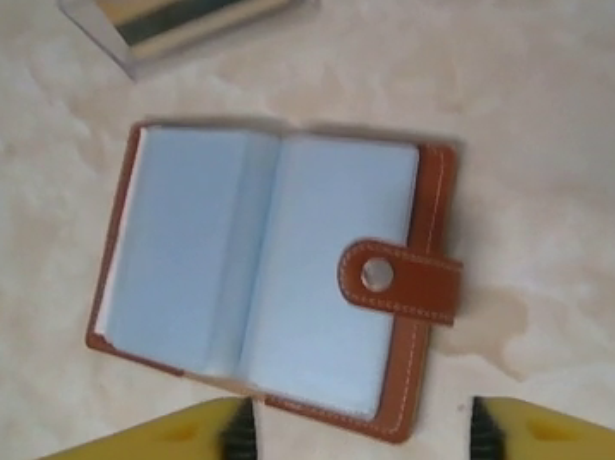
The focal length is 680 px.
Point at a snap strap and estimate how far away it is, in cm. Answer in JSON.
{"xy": [395, 280], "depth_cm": 20.7}
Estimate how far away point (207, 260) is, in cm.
26.6
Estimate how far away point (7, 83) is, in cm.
37.4
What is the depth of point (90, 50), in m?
0.348
